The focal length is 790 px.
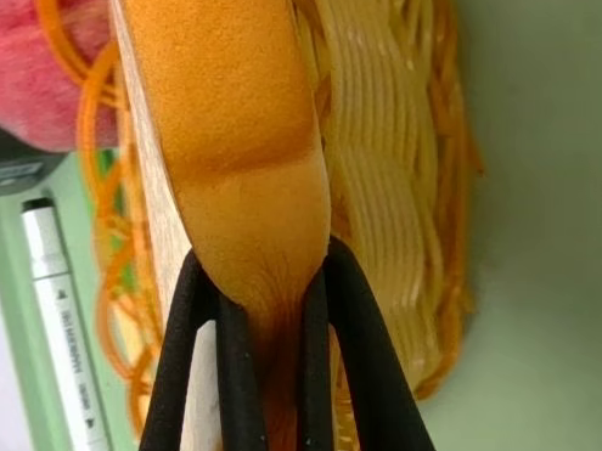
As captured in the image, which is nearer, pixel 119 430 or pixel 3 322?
pixel 119 430

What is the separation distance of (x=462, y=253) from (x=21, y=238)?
0.28 meters

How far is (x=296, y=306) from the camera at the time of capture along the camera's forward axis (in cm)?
10.6

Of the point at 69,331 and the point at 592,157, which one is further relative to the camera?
the point at 69,331

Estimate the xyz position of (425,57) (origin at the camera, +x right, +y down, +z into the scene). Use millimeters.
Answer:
(23, -32, 160)

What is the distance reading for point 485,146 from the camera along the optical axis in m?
0.18

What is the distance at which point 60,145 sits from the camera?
0.23 meters

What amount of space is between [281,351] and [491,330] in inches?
3.53

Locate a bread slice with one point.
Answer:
(217, 66)

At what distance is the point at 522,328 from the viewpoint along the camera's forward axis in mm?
178

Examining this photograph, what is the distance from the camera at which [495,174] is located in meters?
0.18

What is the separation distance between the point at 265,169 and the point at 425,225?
0.07 metres

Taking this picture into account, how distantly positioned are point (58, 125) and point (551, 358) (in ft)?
0.46

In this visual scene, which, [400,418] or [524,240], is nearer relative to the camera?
[400,418]

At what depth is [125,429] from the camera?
1.116 feet

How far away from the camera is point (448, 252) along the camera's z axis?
0.594 feet

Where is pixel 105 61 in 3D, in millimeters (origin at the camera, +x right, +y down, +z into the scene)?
(-50, -41, 198)

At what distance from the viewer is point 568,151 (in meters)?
0.17
